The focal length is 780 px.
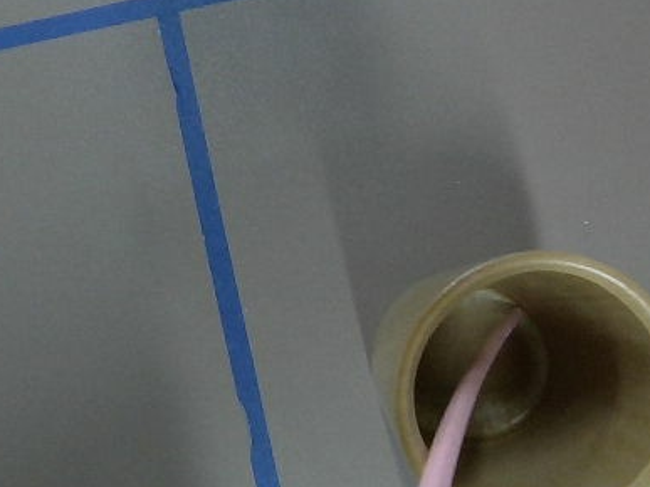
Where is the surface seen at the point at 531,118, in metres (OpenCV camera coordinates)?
(0.093, -0.057, 0.350)

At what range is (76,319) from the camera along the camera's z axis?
34.4 cm

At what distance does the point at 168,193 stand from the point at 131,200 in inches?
0.66

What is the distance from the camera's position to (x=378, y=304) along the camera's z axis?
13.56 inches

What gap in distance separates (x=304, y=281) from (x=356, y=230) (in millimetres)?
32

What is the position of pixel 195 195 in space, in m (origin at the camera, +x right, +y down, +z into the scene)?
(-0.058, -0.021, 0.346)

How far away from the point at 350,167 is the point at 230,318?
0.09 meters

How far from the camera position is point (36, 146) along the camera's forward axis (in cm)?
34.8

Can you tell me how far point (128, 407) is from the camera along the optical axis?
341mm

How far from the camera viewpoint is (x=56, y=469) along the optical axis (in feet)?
1.11

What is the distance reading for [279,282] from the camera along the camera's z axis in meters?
0.34

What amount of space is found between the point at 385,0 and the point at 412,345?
19.5 centimetres

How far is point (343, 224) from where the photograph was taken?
346 mm

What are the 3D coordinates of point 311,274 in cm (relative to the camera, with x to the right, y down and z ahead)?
(-0.6, 1.4, 34.5)

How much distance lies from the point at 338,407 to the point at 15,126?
7.51 inches

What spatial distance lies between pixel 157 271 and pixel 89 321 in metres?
0.04

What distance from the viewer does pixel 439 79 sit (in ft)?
1.15

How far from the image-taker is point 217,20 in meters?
0.35
